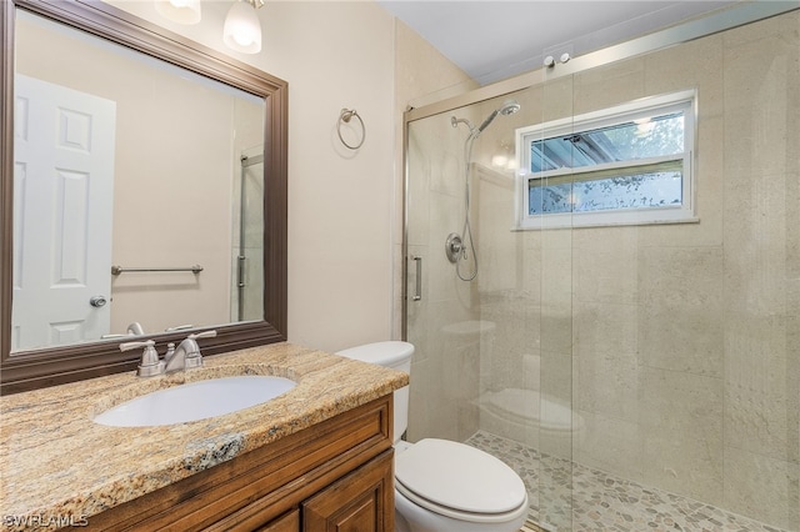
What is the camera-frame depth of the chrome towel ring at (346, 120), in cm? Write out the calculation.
Opposite edges: (350, 109), (350, 150)
True span across the view: about 19.1 cm
Span in the image = 150 - 109 = 41 px
Focal length: about 350 px
Depth = focal length * true span / span in the image = 350 * 19.1 / 41 = 163.0 cm
